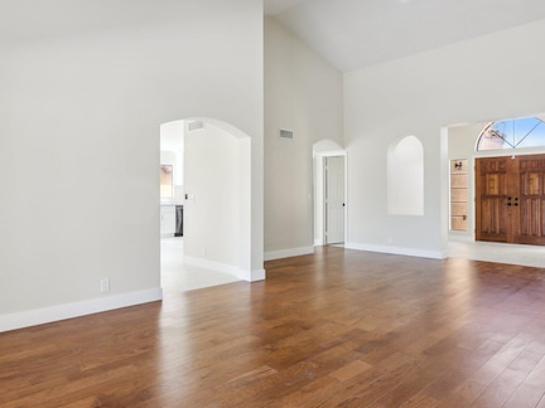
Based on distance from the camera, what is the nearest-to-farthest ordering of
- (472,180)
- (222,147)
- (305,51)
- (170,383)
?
(170,383) < (222,147) < (305,51) < (472,180)

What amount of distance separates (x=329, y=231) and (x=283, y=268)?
319 centimetres

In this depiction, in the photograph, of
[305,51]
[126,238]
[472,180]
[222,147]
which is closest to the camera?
[126,238]

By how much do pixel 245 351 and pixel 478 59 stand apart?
6.41 meters

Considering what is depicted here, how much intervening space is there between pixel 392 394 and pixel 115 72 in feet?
13.1

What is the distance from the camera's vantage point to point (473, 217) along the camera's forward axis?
10325 millimetres

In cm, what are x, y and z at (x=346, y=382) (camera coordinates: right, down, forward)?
(49, 119, 267)

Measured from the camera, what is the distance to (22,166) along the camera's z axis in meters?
3.75

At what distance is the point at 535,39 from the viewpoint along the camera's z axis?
20.2 feet

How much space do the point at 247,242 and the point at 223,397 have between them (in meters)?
3.15

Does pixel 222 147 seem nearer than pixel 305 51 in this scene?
Yes

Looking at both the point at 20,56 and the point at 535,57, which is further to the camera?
the point at 535,57

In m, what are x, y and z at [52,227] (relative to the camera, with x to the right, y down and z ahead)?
(-2.19, 0.23, 3.93)

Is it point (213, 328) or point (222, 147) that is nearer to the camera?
point (213, 328)

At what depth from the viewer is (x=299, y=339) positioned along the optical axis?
11.3 feet

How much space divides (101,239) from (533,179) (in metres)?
9.51

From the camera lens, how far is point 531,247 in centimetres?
915

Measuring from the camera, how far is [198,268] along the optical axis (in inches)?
256

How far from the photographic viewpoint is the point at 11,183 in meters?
3.70

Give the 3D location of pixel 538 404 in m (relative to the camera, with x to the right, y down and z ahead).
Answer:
(1.58, 1.19, 2.38)

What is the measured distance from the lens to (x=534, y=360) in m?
3.00

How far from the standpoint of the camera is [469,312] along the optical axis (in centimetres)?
418

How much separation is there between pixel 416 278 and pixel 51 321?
15.3 ft
